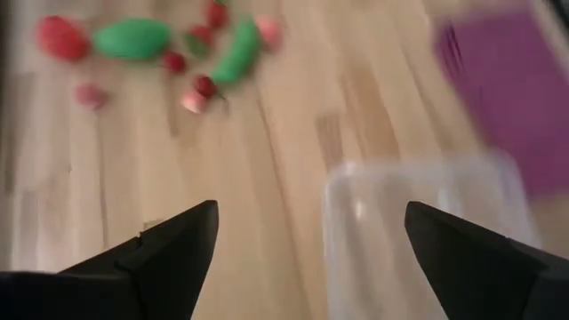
An arrow drawn on the photo from the red strawberry at x=64, y=43 to the red ball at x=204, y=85 points which way horizontally, right or left? -> right
If this photo were flipped horizontally, left to right, would the red ball be on the left or right side of the red strawberry at x=64, y=43? -> left
